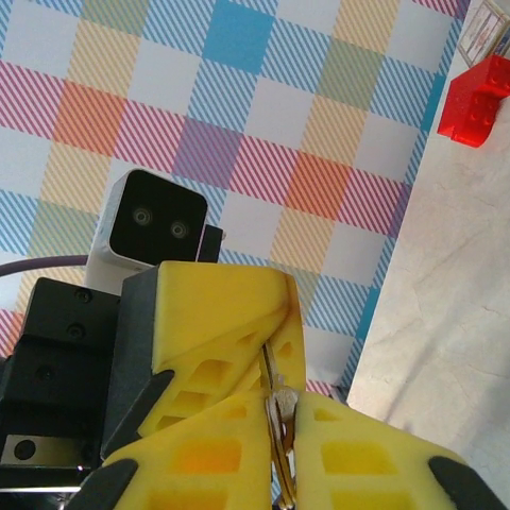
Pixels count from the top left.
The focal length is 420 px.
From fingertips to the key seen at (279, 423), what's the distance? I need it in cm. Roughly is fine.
about 1 cm
